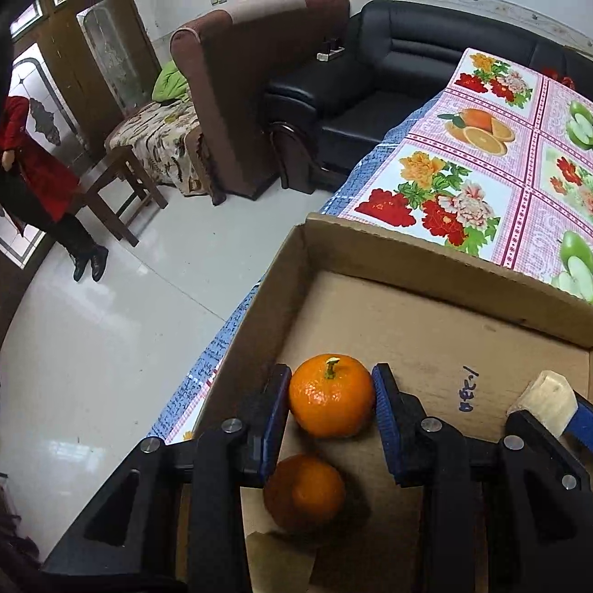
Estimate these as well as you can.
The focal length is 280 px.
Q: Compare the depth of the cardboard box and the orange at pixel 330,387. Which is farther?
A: the cardboard box
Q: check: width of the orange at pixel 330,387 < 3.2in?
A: yes
